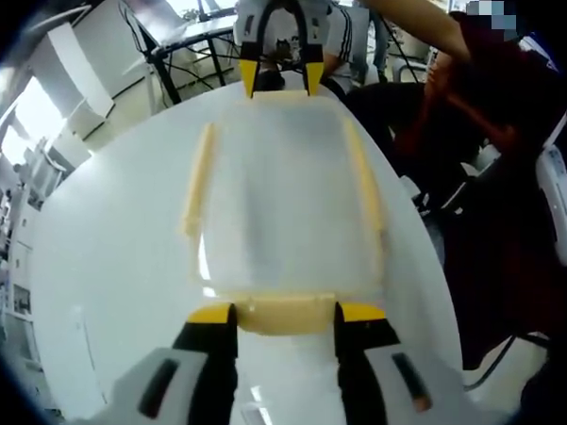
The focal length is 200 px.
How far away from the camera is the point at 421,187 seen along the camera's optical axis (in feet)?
1.122

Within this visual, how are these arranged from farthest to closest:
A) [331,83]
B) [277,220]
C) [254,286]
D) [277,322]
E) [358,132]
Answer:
[331,83] → [358,132] → [277,220] → [254,286] → [277,322]

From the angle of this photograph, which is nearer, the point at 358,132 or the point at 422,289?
the point at 422,289

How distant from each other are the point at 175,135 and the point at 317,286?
0.363m

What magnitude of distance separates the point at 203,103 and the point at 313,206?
1.169 feet

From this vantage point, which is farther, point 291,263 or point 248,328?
point 291,263

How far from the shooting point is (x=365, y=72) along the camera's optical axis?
0.755 m

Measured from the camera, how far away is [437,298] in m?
0.165

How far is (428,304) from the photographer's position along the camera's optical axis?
0.164m

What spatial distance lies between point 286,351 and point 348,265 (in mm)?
108

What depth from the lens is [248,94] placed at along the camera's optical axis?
19.3 centimetres

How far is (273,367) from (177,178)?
286 millimetres

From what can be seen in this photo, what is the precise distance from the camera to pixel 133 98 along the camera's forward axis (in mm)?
2227

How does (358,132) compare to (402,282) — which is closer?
(402,282)

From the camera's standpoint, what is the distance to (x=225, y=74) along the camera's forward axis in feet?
5.547

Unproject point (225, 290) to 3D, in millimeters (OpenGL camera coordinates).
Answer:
(-55, -74, -172)

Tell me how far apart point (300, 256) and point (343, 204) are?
70 mm

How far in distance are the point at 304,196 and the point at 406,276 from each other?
14.7cm

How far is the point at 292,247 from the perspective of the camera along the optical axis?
0.605 ft

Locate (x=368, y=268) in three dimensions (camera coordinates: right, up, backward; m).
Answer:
(0.081, -0.053, -0.173)

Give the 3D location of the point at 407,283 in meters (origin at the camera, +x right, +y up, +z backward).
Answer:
(0.137, -0.078, -0.180)

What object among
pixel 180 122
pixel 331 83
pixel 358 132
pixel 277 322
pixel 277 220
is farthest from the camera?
pixel 331 83

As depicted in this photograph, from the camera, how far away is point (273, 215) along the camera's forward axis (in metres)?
0.197
